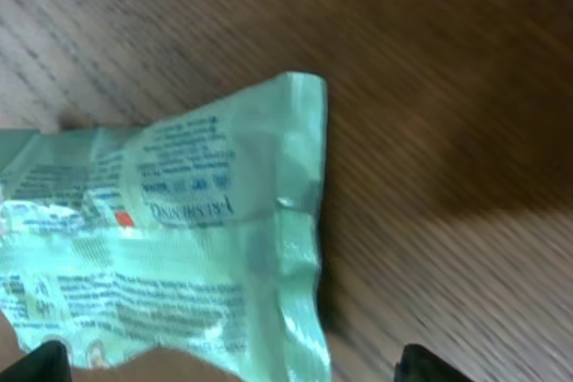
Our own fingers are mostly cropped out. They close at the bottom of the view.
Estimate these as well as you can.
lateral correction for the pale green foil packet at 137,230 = left
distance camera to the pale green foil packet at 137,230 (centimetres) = 12.2
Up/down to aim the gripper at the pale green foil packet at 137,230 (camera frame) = up
